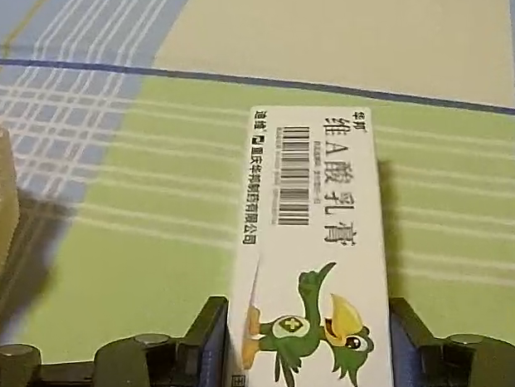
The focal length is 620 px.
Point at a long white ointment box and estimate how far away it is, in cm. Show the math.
Location: (308, 221)
Opposite edges: (230, 295), (388, 295)
Size in the image = 388 - 230 = 158 px
Actual size ~ 3.5 cm
Distance = focal length * actual size / size in the image = 620 * 3.5 / 158 = 13.7 cm
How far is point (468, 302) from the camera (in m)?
0.177
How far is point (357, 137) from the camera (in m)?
0.167
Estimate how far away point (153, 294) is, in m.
0.180
